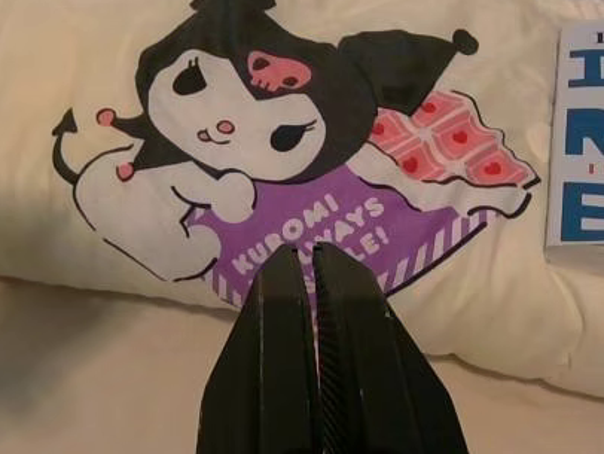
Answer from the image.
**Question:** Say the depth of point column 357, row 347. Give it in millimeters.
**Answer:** 80 mm.

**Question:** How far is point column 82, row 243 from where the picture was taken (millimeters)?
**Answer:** 314 mm.

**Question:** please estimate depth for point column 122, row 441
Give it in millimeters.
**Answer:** 309 mm.

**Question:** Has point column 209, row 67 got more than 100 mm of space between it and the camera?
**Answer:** Yep.

